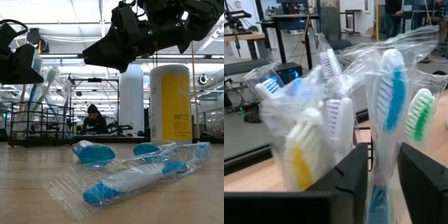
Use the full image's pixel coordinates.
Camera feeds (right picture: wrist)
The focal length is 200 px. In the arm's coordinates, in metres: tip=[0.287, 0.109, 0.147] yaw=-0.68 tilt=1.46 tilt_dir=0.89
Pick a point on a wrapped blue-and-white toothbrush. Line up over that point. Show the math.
Wrapped blue-and-white toothbrush: pixel (391, 93)
Spot straight below the gripper: (381, 149)
Gap right in the picture ~ 0.004 m
Gap up in the picture ~ 0.007 m
Picture right, in the arm's axes = (cos(yaw), sin(yaw)) = (cos(-0.68), sin(-0.68)) = (0.778, -0.629)
Picture up, in the arm's axes = (-sin(yaw), cos(yaw)) = (0.629, 0.778)
Move = gap right * picture right + gap up * picture up = 0.004 * (0.778, -0.629) + 0.007 * (0.629, 0.778) = (0.008, 0.003) m
New position = tip + move = (0.287, 0.109) + (0.008, 0.003) = (0.295, 0.112) m
Distance to move = sqrt(0.008**2 + 0.003**2) = 0.009 m
Lined up before moving (within 0.02 m)? 0.009 < 0.02, so yes
